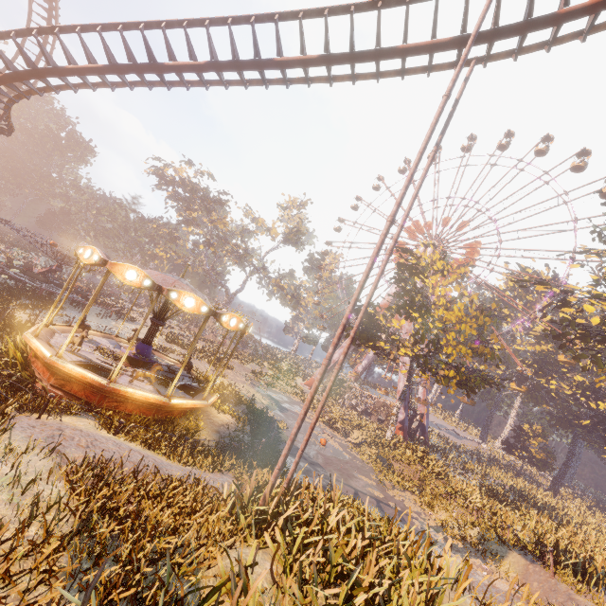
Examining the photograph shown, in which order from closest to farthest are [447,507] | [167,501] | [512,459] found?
[167,501]
[447,507]
[512,459]

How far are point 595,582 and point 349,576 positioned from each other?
16194 millimetres

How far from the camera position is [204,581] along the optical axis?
15.3ft

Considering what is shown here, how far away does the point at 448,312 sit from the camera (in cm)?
2650

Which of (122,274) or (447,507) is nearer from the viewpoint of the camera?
(122,274)

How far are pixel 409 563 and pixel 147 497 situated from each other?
6.03m

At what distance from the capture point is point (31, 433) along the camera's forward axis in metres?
6.97

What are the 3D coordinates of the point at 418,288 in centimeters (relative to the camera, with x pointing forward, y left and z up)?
(3044, -1156, 147)

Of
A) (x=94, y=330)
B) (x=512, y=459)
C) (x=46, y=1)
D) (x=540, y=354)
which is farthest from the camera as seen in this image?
(x=512, y=459)

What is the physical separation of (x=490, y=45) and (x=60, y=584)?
16078mm

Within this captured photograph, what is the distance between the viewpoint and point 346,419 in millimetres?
29984

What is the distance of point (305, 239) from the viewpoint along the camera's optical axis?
2840 inches

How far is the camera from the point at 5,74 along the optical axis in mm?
12883

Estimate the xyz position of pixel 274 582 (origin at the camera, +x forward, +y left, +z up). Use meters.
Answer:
(5.09, 0.48, -4.70)

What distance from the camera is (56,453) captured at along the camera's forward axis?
6.37 m

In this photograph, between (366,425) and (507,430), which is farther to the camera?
(507,430)

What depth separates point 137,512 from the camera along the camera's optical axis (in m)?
5.37

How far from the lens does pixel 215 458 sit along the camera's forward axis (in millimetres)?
10109

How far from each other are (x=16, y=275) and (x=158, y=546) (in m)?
29.5

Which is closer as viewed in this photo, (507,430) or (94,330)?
(94,330)

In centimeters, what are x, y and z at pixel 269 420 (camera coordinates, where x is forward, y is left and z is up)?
(1838, 204, -715)

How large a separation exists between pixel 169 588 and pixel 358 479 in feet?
52.0

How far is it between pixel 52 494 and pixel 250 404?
14232 mm
